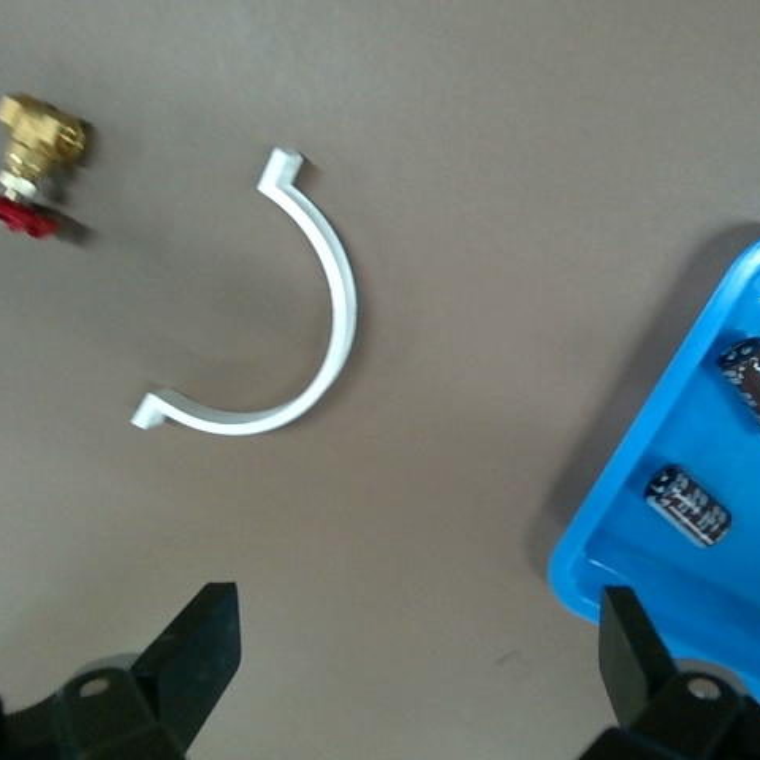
Holding the white curved clip @ [165, 404] still, which way must the gripper be shifted, right or left as the camera sees it, to end up at the white curved clip @ [165, 404]?

Left

If the white curved clip @ [165, 404] tows the dark brown cylindrical capacitor @ [749, 364] behind it, which way is the pair heading in the image, left or right?

Left

To set a sponge in the opposite half of the image from the dark brown cylindrical capacitor @ [749, 364], should the robot put it in the right or left half?

Left

